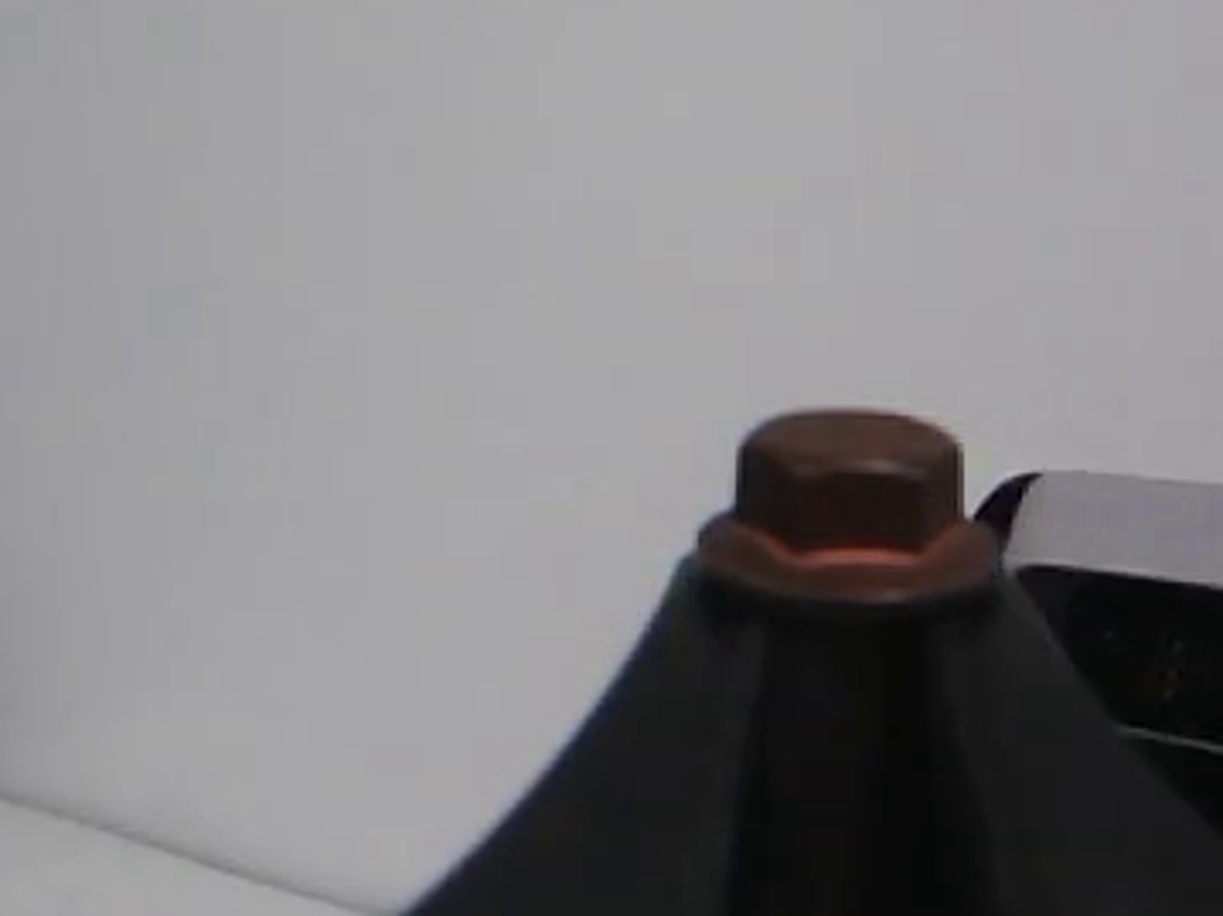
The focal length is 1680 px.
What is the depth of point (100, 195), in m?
0.636
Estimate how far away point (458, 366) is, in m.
0.627
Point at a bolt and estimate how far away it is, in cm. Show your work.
Location: (843, 485)
Edges: (737, 480), (962, 480)
Apparent size = 962 − 737 = 225 px
Actual size ≈ 1.5 cm
Depth = focal length × actual size / apparent size = 1680 × 1.5 / 225 = 11.2 cm
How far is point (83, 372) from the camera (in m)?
0.656
